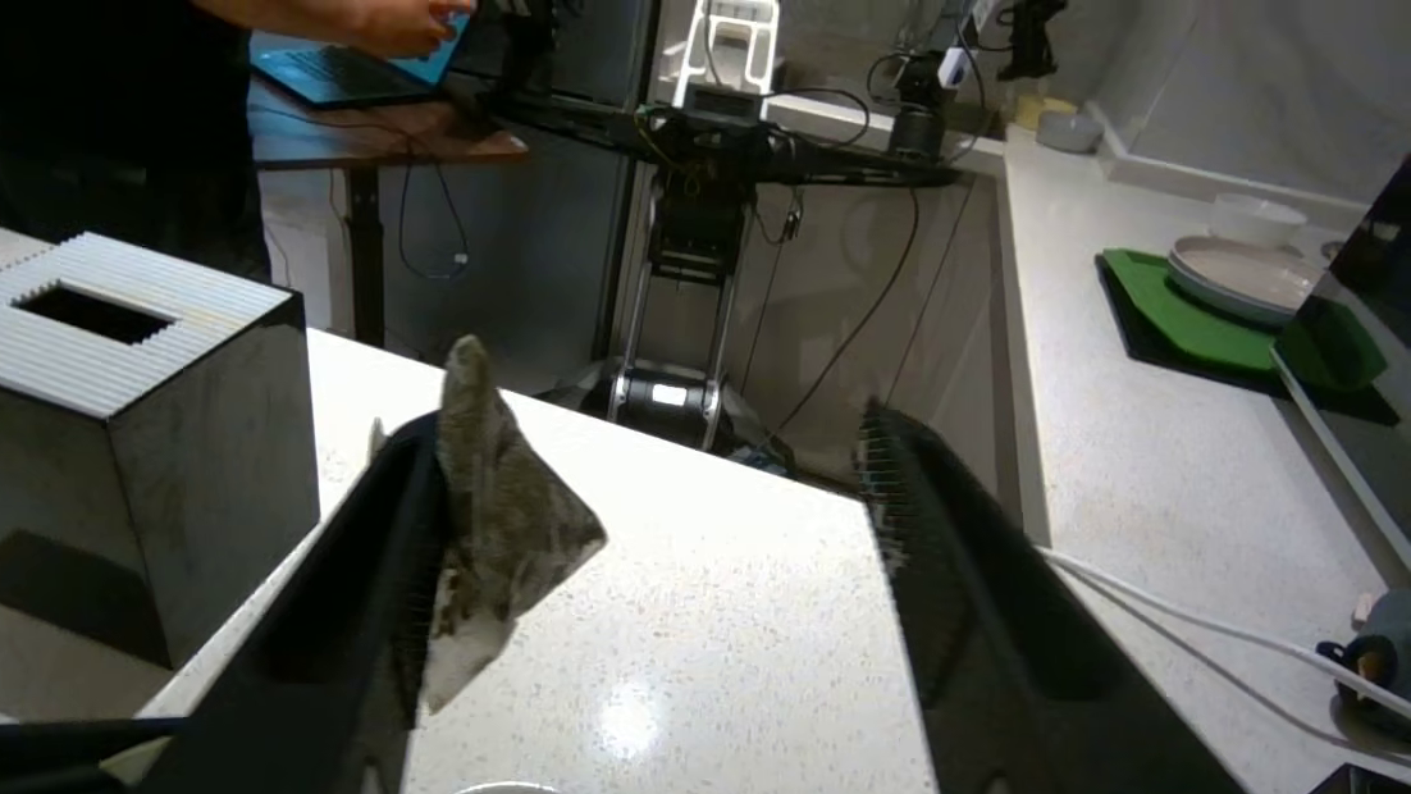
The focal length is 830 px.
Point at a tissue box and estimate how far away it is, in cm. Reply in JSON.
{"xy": [87, 437], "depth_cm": 32.9}
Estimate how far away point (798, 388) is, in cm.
166.6
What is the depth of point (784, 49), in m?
1.763
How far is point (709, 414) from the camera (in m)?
1.378
